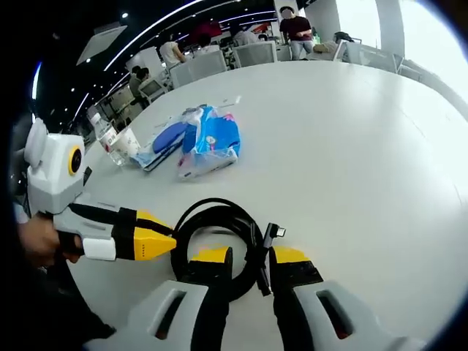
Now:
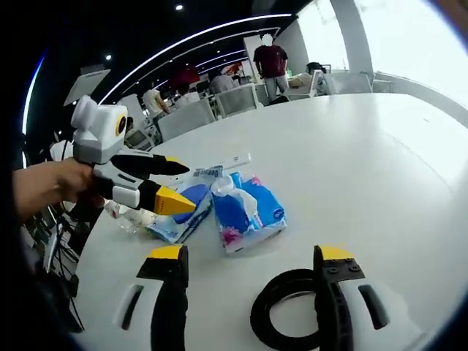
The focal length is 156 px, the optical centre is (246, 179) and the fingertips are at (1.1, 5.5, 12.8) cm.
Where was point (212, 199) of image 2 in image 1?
[186, 133]
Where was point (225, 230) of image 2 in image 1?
[182, 157]
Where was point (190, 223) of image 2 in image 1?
[163, 152]
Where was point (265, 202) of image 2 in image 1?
[226, 135]
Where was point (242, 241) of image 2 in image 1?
[190, 166]
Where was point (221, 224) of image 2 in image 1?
[183, 151]
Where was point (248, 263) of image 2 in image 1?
[190, 188]
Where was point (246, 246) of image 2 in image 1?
[194, 172]
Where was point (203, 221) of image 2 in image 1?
[175, 151]
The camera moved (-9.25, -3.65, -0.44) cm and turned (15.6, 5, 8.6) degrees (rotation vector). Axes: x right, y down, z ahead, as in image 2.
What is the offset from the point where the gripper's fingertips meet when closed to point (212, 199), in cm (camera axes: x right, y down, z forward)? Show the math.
Same point in image 1: (186, 133)
Lens distortion: too large to triangulate
Depth by eye ≈ 32.1 cm
Right of the camera ≈ -7.3 cm
Down from the camera ≈ 4.2 cm
Offset = (right, down, depth) - fingertips = (-7.3, 4.2, 32.1) - (1.1, 5.5, 12.8) = (-8.4, -1.3, 19.3) cm
Between the fingers? no
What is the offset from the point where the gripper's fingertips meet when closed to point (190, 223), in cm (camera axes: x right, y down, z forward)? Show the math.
Same point in image 1: (163, 152)
Lens distortion: too large to triangulate
Depth by eye ≈ 27.9 cm
Right of the camera ≈ -11.0 cm
Down from the camera ≈ 8.5 cm
Offset = (right, down, depth) - fingertips = (-11.0, 8.5, 27.9) - (1.1, 5.5, 12.8) = (-12.1, 3.0, 15.1) cm
Between the fingers? no
